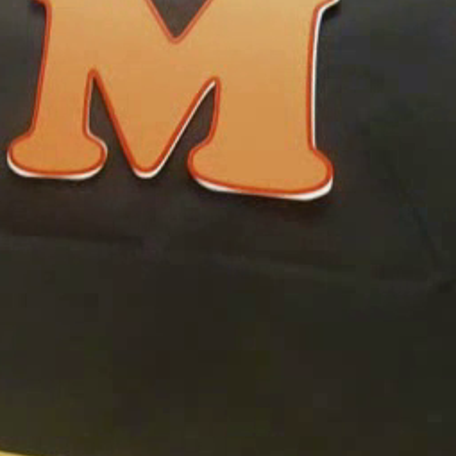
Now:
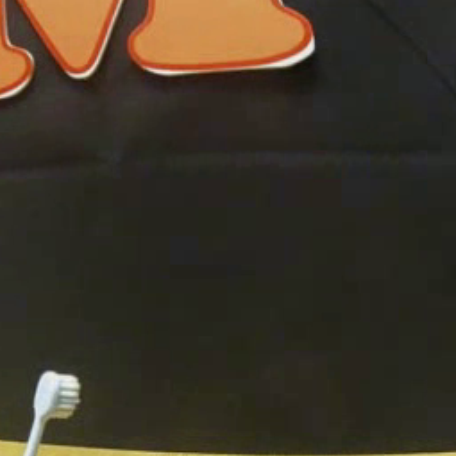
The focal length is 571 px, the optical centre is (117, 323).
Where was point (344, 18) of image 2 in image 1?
[358, 160]
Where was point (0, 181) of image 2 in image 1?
[57, 245]
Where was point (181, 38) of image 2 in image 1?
[230, 161]
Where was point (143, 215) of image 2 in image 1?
[171, 293]
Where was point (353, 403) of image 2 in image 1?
[304, 453]
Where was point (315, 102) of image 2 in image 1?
[320, 225]
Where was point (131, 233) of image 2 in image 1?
[158, 305]
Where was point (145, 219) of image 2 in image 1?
[172, 296]
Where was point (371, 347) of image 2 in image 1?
[325, 414]
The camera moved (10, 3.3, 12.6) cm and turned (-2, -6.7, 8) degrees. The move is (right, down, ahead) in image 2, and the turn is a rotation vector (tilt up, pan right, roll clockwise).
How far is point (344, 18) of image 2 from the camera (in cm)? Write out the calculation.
Match in image 1: (358, 160)
Lens distortion: too large to triangulate
Depth ≈ 36.6 cm
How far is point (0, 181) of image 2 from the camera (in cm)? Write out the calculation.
Match in image 1: (57, 245)
Lens distortion: too large to triangulate
Depth ≈ 50.7 cm
